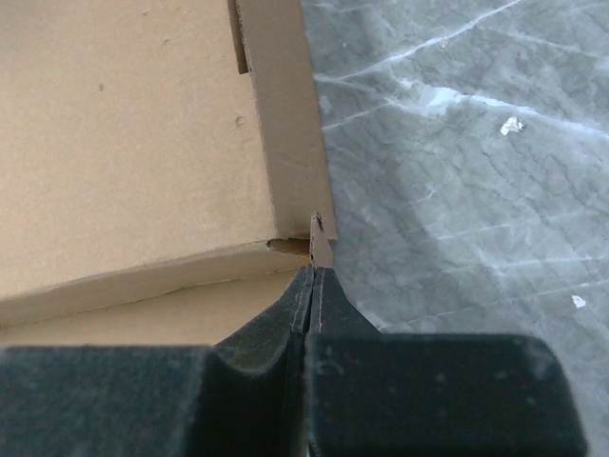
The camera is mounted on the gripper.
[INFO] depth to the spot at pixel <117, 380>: 1.3 inches.
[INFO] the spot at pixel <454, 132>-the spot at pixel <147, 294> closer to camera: The spot at pixel <454, 132>.
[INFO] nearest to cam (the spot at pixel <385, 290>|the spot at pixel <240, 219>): The spot at pixel <240, 219>.
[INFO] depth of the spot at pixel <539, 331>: 6.4 inches.
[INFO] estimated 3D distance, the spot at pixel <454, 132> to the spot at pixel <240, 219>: 4.0 inches.
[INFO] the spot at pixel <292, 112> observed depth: 6.9 inches.
